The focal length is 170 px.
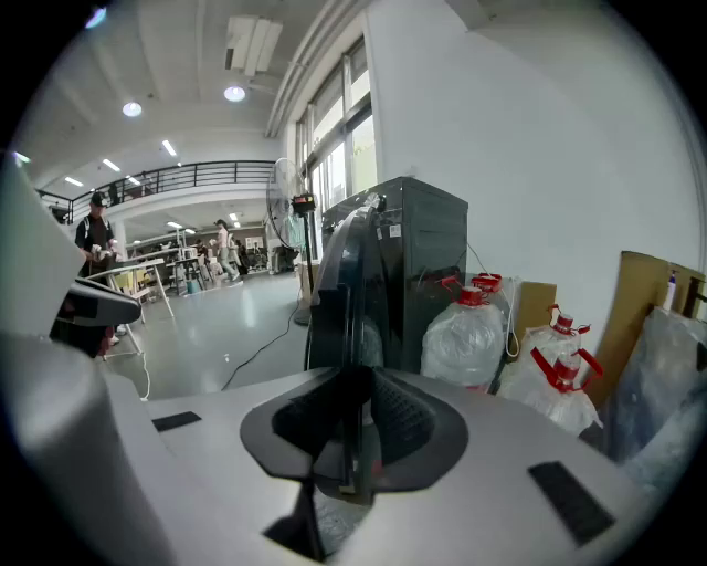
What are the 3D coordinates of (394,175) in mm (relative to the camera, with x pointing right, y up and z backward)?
(331, 993, -1326)

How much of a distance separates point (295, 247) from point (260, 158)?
3640 millimetres

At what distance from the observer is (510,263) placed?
2.485 feet

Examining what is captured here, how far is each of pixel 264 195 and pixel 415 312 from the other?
5.931 m

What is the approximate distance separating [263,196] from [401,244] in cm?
583.8

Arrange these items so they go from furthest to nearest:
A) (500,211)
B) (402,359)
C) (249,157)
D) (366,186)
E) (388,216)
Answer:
(249,157) > (366,186) > (500,211) > (402,359) > (388,216)

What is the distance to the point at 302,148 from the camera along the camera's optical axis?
383.9cm

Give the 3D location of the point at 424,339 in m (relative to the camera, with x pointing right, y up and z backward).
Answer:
(0.224, -0.185, -0.523)

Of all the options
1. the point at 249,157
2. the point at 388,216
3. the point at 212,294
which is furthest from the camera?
the point at 249,157

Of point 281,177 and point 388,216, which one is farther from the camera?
point 281,177

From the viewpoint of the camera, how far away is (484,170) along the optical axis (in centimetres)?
74.4

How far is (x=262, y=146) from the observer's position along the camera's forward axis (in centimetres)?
410.8

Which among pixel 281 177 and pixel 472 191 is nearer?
pixel 472 191

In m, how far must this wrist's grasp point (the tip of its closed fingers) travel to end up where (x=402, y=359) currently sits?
0.525

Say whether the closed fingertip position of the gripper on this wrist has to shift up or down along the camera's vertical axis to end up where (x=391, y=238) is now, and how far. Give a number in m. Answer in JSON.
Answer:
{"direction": "up", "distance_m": 0.195}

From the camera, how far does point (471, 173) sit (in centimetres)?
81.5

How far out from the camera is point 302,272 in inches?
78.85

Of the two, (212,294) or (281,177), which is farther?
(281,177)

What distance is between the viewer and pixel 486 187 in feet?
2.516

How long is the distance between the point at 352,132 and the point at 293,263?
12.505 feet

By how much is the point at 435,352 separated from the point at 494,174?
3.450 ft

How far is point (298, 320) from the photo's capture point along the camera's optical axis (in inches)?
59.47

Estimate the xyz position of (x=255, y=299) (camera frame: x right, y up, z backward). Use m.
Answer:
(-1.625, -0.222, -2.392)

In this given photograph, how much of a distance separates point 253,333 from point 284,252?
3966 millimetres

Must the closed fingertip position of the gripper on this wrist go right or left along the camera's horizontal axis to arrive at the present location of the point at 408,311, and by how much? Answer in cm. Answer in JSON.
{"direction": "right", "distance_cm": 16.8}

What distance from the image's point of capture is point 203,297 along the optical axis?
2.572 metres

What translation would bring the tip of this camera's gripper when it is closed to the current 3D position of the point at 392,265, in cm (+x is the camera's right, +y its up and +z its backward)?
(11.4, 11.2, -40.0)
